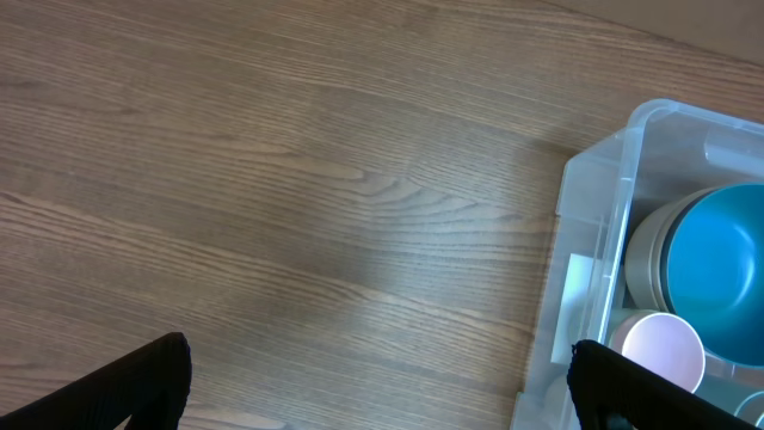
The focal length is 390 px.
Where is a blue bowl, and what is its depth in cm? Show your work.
Position in the image: (712, 264)
Edges: (712, 192), (712, 351)
Size in pixels = 351 - 192 = 159 px
True size ≈ 15.9 cm
Depth = focal length × true size / size in pixels = 390 × 15.9 / 159 = 39.0 cm
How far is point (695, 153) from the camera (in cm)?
36.3
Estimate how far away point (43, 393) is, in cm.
40.1
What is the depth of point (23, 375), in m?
0.40
